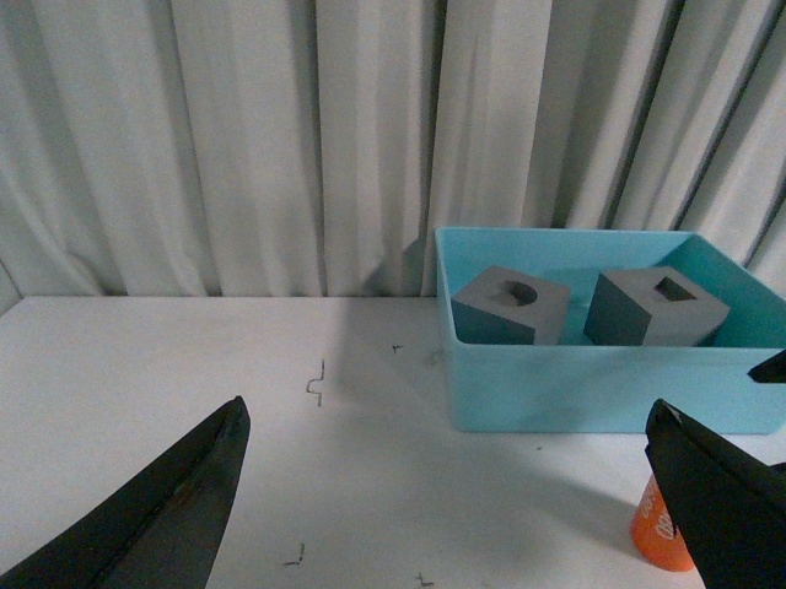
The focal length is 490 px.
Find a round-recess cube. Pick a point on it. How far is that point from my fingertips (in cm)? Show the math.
Where the fingertips would meet: at (435, 405), depth ≈ 10.2 cm
Round-recess cube: at (510, 307), depth ≈ 45.8 cm
Ahead = object depth − fingertip depth = 45.8 − 10.2 = 35.6 cm
Right of the fingertips ≈ 10.1 cm
Down from the fingertips ≈ -1.6 cm
Distance = √(ahead² + right² + down²) = √(35.6² + 10.1² + (-1.6)²) = 37.0 cm
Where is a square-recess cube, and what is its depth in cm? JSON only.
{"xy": [657, 307], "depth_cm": 46.5}
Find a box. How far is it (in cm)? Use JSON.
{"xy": [590, 381], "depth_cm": 39.8}
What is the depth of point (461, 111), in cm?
48.7
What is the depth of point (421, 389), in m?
0.490
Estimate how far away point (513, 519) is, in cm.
36.8
